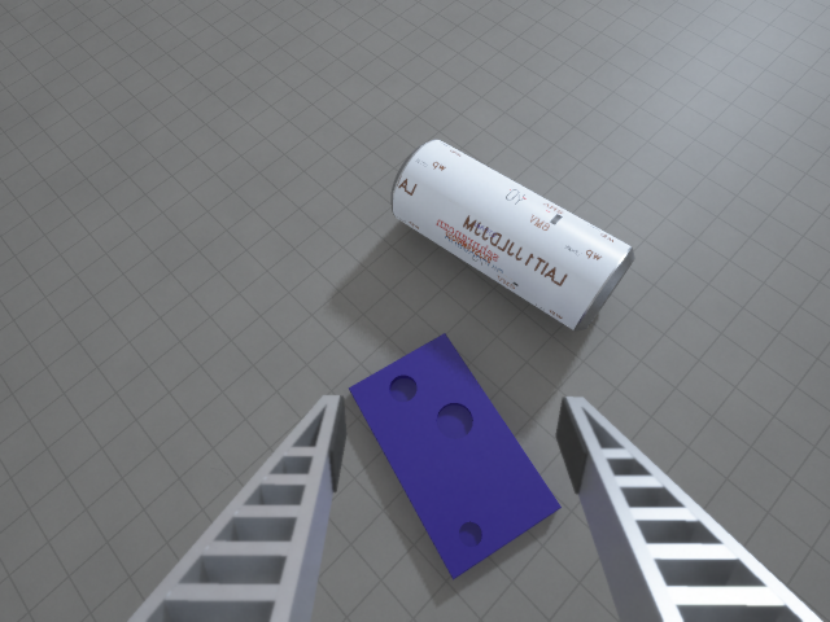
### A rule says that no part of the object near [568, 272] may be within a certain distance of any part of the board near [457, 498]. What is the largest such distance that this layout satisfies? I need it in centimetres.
About 4 cm

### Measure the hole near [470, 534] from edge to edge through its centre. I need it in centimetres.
About 1 cm

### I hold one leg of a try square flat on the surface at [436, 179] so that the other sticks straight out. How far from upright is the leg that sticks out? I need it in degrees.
About 19 degrees

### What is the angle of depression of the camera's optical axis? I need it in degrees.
About 65 degrees

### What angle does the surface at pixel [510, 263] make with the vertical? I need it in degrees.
About 29 degrees

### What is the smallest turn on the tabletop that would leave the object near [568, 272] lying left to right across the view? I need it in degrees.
About 38 degrees

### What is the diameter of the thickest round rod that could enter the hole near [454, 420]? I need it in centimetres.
About 2 cm

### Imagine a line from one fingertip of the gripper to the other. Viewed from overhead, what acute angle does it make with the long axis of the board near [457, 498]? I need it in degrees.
About 59 degrees

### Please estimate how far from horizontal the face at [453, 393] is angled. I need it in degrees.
About 0 degrees

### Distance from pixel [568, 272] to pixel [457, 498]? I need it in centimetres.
About 12 cm

